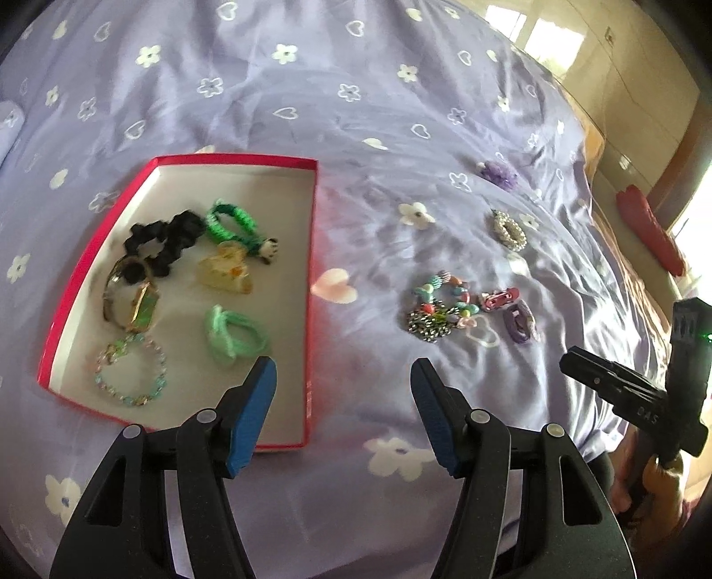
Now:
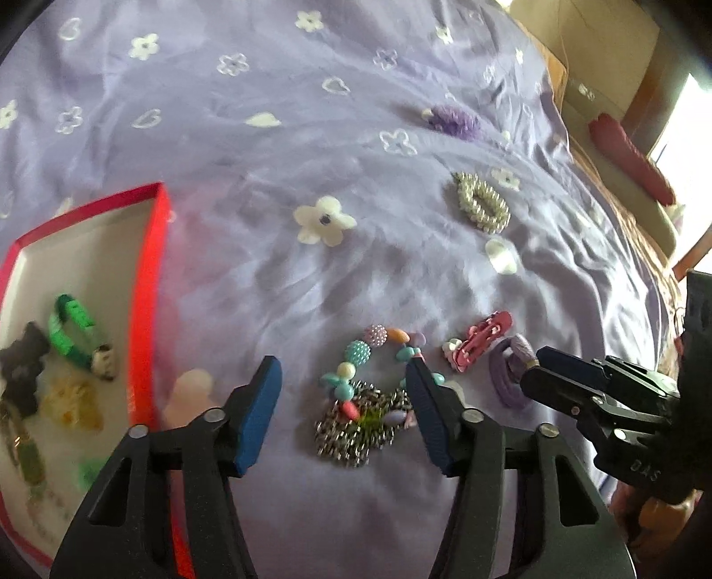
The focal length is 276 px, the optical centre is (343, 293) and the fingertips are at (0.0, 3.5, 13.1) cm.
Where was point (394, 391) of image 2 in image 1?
[451, 307]
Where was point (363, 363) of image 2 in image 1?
[437, 288]
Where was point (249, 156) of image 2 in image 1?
[368, 164]
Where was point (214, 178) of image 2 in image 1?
[346, 171]
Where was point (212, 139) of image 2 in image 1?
[341, 144]
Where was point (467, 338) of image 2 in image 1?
[492, 294]
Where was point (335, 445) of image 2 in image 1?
[419, 324]
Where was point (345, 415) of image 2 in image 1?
[426, 310]
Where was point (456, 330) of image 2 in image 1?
[485, 290]
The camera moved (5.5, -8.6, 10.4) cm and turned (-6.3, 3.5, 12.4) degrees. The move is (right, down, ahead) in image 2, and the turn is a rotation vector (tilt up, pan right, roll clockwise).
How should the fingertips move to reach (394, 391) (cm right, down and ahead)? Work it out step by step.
In image 1: (451, 307)
Lens distortion: small
Without the rotation = (451, 307) rotated by (6.3, -3.5, -12.4) degrees = (430, 256)
Parallax in y = 256 - 391 = -135 px
Pixels from centre = 256 - 293 = -37 px
Depth = (focal length * move down - pixels from centre * move ahead) / parallax = (276 * (-8.6) - (-37) * 10.4) / (-135) = (-2373.6 - (-384.8)) / (-135) = -1988.8 / (-135) = 14.7 cm
Right of the camera ≈ 2.9 cm
Down from the camera ≈ 5.6 cm
Offset = (right, down, depth) - fingertips = (2.9, 5.6, 14.7) - (0.0, 3.5, 13.1) = (2.9, 2.1, 1.6) cm
Between the fingers? no
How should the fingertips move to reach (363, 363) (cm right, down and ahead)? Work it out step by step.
In image 1: (437, 288)
Lens distortion: small
Without the rotation = (437, 288) rotated by (6.3, -3.5, -12.4) degrees = (413, 240)
Parallax in y = 240 - 363 = -123 px
Pixels from centre = 240 - 293 = -53 px
Depth = (focal length * move down - pixels from centre * move ahead) / parallax = (276 * (-8.6) - (-53) * 10.4) / (-123) = (-2373.6 - (-551.2)) / (-123) = -1822.4 / (-123) = 14.8 cm
Right of the camera = (x - centre x) * depth / focal length = (363 - 343) * 14.8 / 276 = 1.1 cm
Down from the camera = (y - centre y) * depth / focal length = (363 - 293) * 14.8 / 276 = 3.8 cm
Offset = (right, down, depth) - fingertips = (1.1, 3.8, 14.8) - (0.0, 3.5, 13.1) = (1.1, 0.3, 1.7) cm
Between the fingers? no
